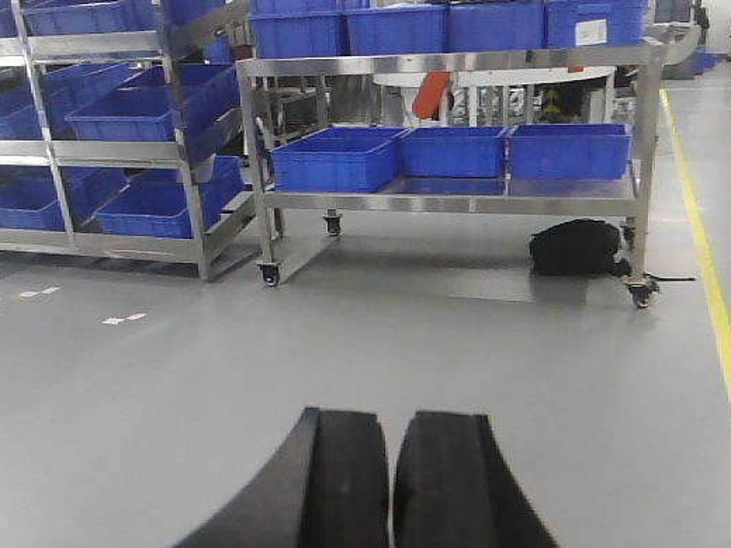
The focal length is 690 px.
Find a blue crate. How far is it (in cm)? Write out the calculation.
Location: (547, 151)
Edges: (510, 151), (629, 151)
Span in the image = 629 − 510 = 119 px
Real span ≈ 42.8 cm
Distance from the camera = focal length × real span / span in the image = 690 × 42.8 / 119 = 248.2 cm
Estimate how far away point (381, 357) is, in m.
2.135
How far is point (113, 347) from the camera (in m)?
2.301
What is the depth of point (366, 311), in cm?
247.0
